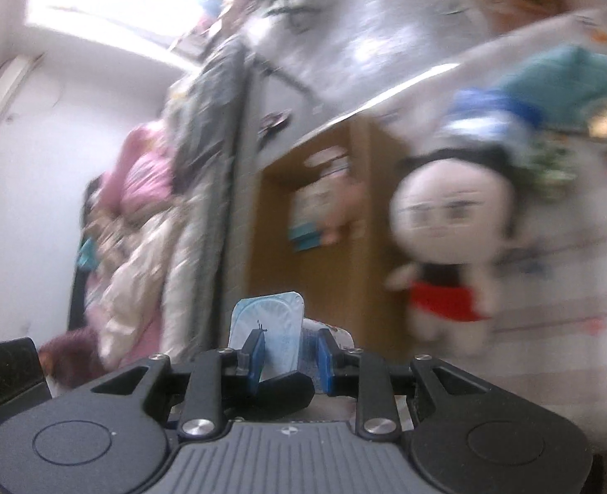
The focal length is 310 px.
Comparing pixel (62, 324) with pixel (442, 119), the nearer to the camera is pixel (442, 119).
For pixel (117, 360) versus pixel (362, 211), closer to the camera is pixel (362, 211).
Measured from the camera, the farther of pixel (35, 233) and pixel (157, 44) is pixel (157, 44).
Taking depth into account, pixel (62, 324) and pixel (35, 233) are 81.6 centimeters apart.
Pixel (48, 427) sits 4.3 centimeters from the camera.
